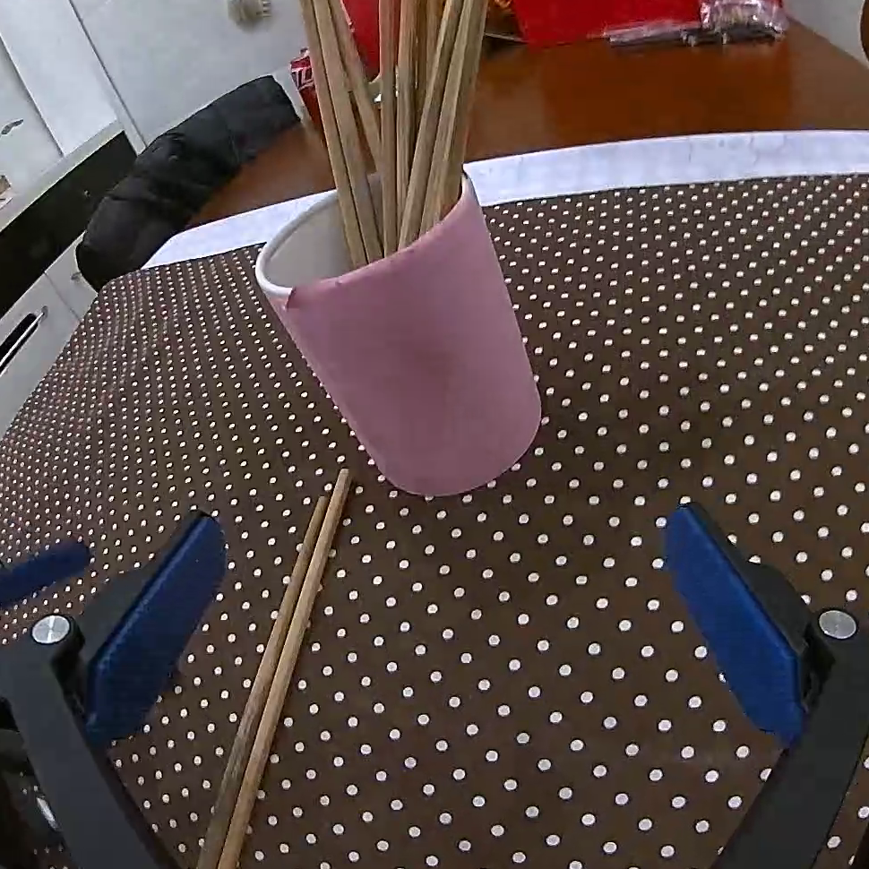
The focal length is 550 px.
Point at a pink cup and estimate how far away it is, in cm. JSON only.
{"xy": [415, 347], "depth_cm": 17.9}
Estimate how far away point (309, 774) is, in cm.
15.3
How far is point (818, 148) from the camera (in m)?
0.315
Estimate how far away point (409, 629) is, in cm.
18.8
